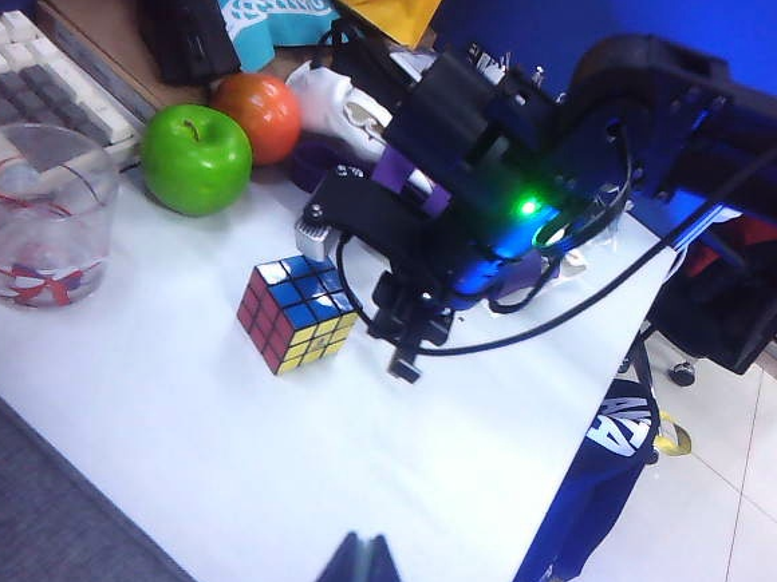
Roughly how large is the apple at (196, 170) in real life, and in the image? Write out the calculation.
Actual size ~ 8.1 cm
Edge pixels: (196, 105), (196, 214)
Size in the image = 214 - 105 = 109 px
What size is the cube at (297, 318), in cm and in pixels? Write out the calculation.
Actual size ~ 7.7 cm
Edge pixels: (273, 263), (316, 359)
Size in the image = sqrt((316 - 273)**2 + (359 - 263)**2) = 105 px
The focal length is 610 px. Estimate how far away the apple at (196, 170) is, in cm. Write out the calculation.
Depth = focal length * actual size / size in the image = 610 * 8.1 / 109 = 45.3 cm
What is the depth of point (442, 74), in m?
0.301
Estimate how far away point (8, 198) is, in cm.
38.3
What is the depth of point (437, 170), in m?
0.324
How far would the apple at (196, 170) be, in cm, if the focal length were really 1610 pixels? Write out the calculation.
Depth = focal length * actual size / size in the image = 1610 * 8.1 / 109 = 119.6 cm
